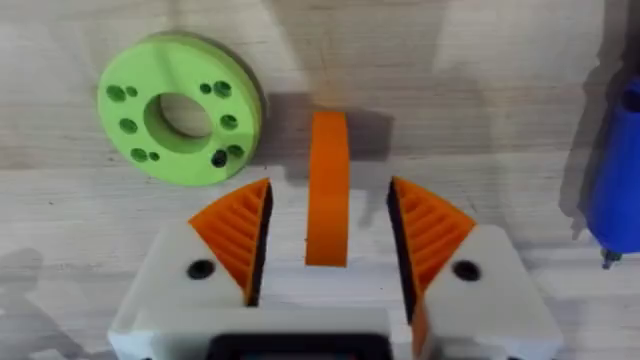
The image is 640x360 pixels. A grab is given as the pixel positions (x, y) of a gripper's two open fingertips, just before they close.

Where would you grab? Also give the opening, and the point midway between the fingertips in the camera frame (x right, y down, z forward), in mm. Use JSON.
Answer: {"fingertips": [[100, 45], [184, 107]], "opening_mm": 52, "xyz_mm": [-101, -55, 206]}

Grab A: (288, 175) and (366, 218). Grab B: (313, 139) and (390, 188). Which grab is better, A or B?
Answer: A

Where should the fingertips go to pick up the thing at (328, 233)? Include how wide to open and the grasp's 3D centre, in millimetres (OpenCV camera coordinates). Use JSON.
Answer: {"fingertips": [[287, 190], [370, 195]], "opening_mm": 41, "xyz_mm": [2, 9, 183]}

